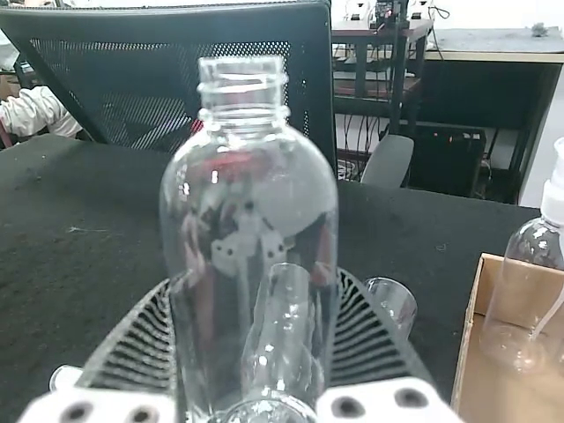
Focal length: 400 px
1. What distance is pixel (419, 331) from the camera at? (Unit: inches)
roughly 13.5 inches
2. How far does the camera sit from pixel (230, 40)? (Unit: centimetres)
roughly 52.3 centimetres
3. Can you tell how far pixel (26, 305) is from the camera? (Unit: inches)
roughly 16.0 inches
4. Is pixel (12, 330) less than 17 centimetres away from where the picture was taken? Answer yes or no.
no
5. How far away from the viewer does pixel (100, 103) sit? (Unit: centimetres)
roughly 72.2 centimetres
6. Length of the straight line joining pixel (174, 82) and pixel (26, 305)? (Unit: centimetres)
roughly 37.4 centimetres
